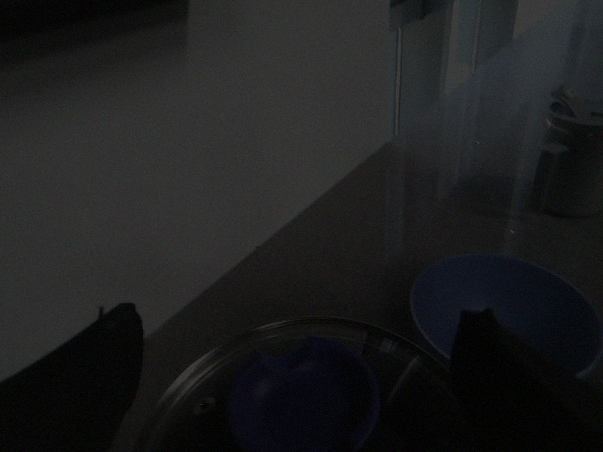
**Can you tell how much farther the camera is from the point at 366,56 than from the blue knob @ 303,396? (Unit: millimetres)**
~487 mm.

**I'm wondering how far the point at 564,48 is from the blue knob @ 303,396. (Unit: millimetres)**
~1278 mm.

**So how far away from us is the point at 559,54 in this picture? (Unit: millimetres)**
~1145 mm.

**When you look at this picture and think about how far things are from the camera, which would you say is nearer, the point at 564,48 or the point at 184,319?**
The point at 184,319.

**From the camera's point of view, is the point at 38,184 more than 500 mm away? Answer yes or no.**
No.

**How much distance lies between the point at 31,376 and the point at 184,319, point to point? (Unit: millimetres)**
~422 mm.

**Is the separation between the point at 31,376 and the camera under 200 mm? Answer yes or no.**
Yes.

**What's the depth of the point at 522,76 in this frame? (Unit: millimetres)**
~1031 mm.

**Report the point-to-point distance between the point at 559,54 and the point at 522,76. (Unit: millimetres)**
~203 mm.

